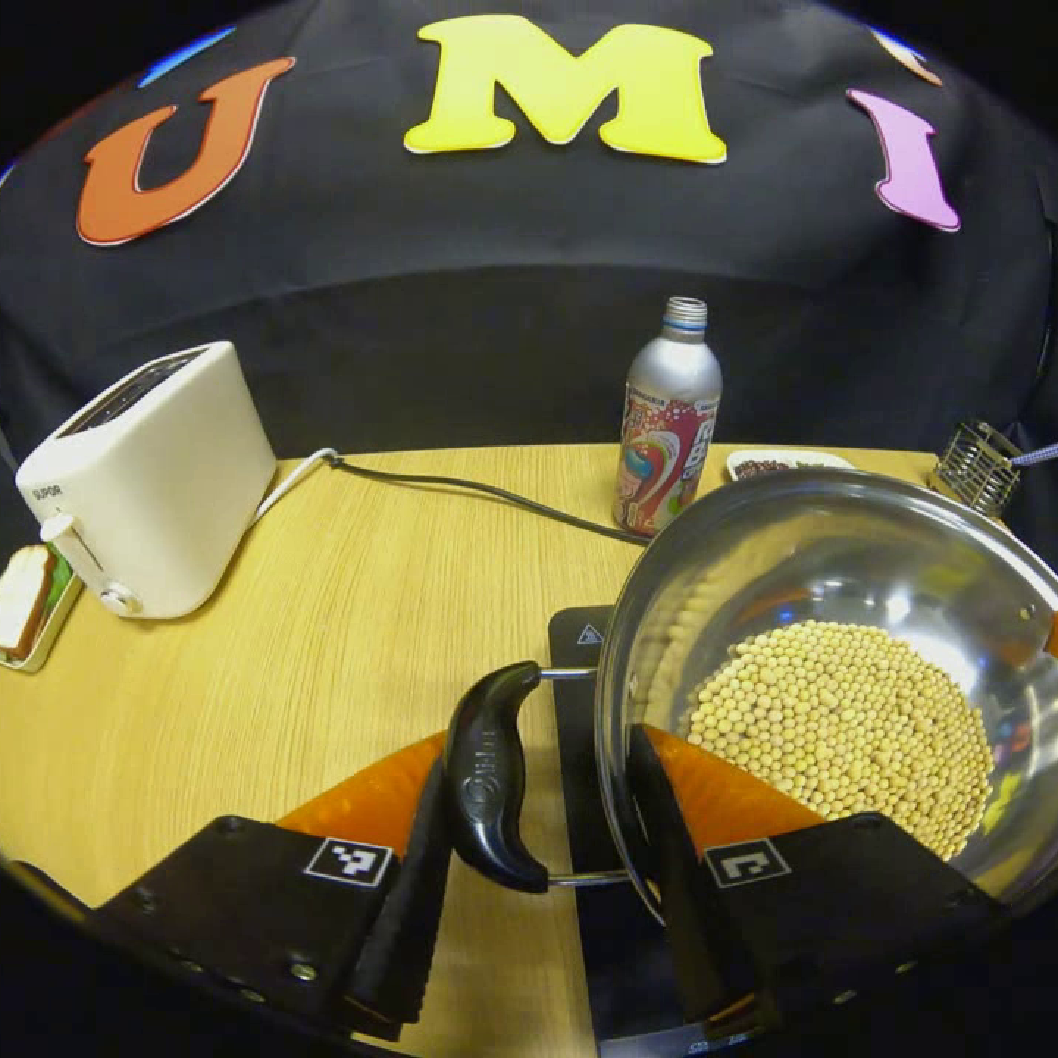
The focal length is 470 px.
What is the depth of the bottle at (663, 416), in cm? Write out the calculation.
Real size ≈ 5.6 cm
Edge pixels: (623, 411), (714, 423)
Apparent size = √((714 - 623)² + (423 - 411)²) = 92 px
Depth = focal length × real size / apparent size = 470 × 5.6 / 92 = 28.6 cm
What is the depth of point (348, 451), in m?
0.529
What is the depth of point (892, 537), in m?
0.199
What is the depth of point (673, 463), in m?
0.290
